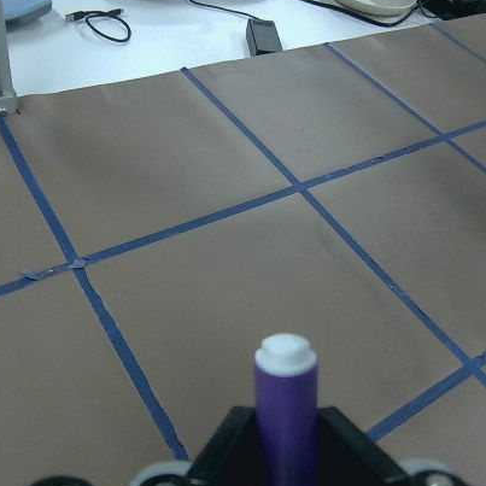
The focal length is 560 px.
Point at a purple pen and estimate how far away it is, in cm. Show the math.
Position in the image: (286, 358)
Edges: (258, 428), (315, 428)
Apparent size = 315 - 258 = 57 px
True size ≈ 1.4 cm
Depth = focal length · true size / apparent size = 560 · 1.4 / 57 = 13.8 cm
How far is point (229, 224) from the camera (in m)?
0.528
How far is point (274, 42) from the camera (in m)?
0.888
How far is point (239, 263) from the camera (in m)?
0.497
